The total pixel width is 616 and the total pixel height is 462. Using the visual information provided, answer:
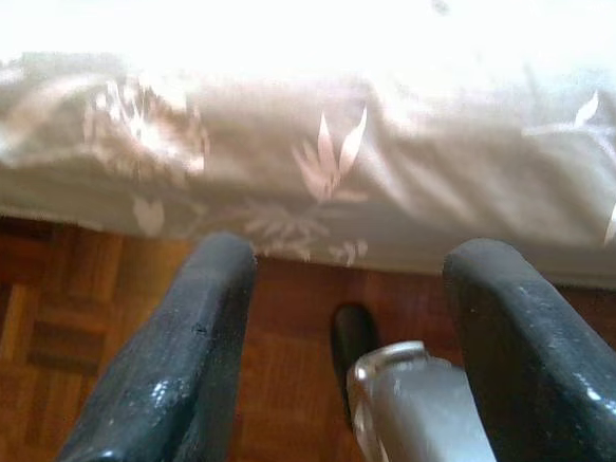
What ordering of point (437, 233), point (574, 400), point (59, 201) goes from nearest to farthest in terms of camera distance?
1. point (574, 400)
2. point (437, 233)
3. point (59, 201)

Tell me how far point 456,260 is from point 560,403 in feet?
0.136

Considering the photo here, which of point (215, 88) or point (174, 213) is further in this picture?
point (174, 213)

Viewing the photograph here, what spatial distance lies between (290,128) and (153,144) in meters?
0.093

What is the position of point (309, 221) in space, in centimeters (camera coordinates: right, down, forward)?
(0.0, -0.7, 33.4)

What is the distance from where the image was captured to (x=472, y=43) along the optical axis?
0.253 meters

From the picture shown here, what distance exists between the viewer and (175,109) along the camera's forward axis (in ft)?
0.903

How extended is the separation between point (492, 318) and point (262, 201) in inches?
9.77

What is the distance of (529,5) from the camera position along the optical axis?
25.1 centimetres

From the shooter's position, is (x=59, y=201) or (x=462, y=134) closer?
(x=462, y=134)

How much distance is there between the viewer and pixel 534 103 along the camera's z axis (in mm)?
247

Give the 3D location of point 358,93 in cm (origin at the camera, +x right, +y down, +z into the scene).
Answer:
(3.1, -8.4, 26.1)

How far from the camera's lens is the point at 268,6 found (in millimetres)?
268

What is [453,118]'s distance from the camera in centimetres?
25.4

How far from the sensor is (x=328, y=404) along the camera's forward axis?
66.0 cm

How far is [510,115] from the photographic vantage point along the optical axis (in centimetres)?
24.9

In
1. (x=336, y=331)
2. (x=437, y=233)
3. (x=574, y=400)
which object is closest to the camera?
(x=574, y=400)

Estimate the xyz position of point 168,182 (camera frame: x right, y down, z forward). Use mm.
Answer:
(-99, -34, 302)

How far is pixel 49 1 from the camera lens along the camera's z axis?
0.931 feet

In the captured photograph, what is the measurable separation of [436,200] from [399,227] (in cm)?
4.0

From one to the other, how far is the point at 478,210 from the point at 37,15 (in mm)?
316

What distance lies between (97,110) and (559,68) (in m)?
0.290

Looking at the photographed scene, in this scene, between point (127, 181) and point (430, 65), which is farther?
point (127, 181)
